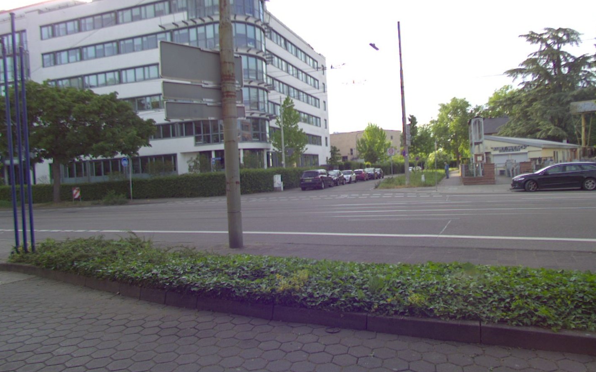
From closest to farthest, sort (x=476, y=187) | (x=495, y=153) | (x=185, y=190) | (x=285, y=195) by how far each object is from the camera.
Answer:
(x=476, y=187)
(x=285, y=195)
(x=185, y=190)
(x=495, y=153)

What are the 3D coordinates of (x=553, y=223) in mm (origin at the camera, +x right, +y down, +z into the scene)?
(6729, 971, 10668)

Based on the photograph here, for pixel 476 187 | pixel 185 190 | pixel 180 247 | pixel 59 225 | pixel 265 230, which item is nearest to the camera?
pixel 180 247

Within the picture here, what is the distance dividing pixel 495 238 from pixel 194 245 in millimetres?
7266

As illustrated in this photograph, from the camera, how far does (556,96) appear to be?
66846 mm

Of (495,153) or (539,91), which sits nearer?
(495,153)

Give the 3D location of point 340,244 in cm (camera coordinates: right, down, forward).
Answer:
(104, 136, 1000)

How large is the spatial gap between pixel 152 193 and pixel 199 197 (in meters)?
4.49

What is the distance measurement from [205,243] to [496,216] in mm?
8695

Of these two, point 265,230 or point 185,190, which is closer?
point 265,230

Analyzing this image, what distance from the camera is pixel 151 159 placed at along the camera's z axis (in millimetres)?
48380

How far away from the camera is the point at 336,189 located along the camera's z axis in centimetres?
3431

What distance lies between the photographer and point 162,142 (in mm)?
43872

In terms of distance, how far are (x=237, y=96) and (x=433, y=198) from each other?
1421 cm

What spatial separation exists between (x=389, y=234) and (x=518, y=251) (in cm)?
380

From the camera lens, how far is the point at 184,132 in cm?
4318

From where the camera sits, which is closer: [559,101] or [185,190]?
[185,190]

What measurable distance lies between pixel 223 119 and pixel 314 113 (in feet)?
195

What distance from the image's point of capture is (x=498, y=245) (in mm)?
8515

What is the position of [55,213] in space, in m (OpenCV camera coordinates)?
(-15.48, 1.68, 27.51)

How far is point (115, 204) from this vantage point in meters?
31.4

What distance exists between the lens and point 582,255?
22.4ft

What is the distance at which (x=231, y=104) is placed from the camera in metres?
9.29
